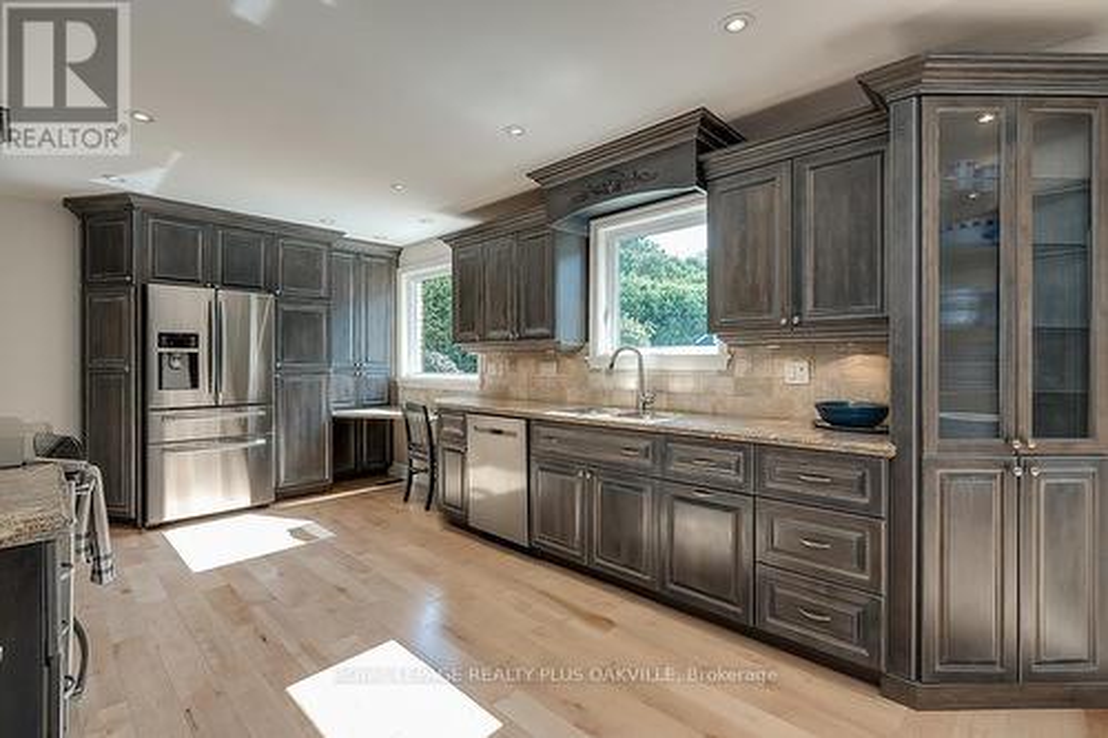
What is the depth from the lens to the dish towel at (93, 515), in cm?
179.4
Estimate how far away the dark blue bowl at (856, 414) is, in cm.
252.1
